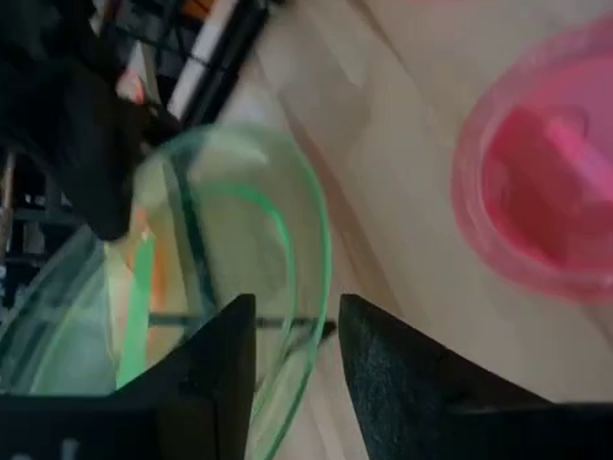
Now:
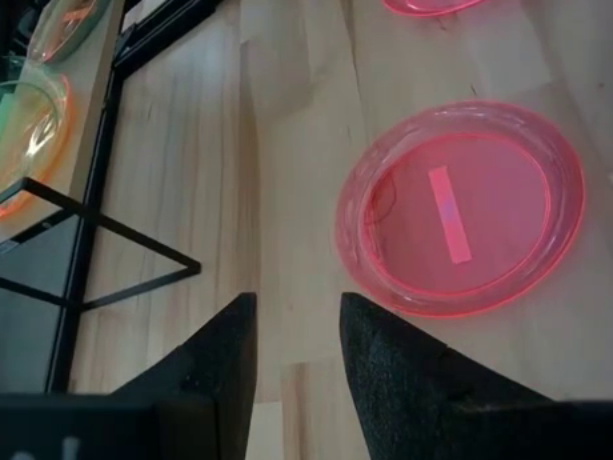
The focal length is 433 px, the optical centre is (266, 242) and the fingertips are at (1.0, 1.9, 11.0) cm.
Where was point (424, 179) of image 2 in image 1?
[542, 142]
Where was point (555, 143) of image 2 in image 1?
out of view
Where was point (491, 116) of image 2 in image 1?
[596, 38]
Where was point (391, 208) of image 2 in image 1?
[511, 184]
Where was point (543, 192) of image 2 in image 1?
out of view
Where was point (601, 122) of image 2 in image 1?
out of view
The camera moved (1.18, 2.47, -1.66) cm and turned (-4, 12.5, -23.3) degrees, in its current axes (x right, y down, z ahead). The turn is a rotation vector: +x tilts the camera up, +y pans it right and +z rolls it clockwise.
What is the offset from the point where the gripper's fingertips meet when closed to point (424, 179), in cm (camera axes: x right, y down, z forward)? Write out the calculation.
Match in image 1: (542, 142)
Lens distortion: small
With the camera's turn undone = (542, 142) rotated by (4, -12.5, 23.3) degrees = (448, 212)
Parallax in y = 212 − 179 = 33 px
Pixels from centre = 212 − 242 = -30 px
Depth = (focal length × move down − pixels from centre × move ahead) / parallax = (433 × 2.47 − (-30) × (-1.66)) / 33 = (1069.51 − 49.8) / 33 = 1019.71 / 33 = 30.9 cm
Right of the camera = (x − centre x) × depth / focal length = (424 − 266) × 30.9 / 433 = 11.3 cm
Down from the camera = (y − centre y) × depth / focal length = (179 − 242) × 30.9 / 433 = -4.5 cm
Offset = (right, down, depth) − fingertips = (11.3, -4.5, 30.9) − (1.0, 1.9, 11.0) = (10.3, -6.4, 19.9) cm
If I closed now, would that point be between the fingertips? no
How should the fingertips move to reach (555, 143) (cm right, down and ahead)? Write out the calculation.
Match in image 1: out of view, so can't triangulate
Depth ≈ 26.6 cm
Right of the camera = (x − centre x) × depth / focal length = (555 − 266) × 26.6 / 433 = 17.8 cm
Down from the camera = (y − centre y) × depth / focal length = (143 − 242) × 26.6 / 433 = -6.1 cm
Offset = (right, down, depth) − fingertips = (17.8, -6.1, 26.6) − (1.0, 1.9, 11.0) = (16.8, -8.0, 15.6) cm
If I closed now, would that point be between the fingertips? no
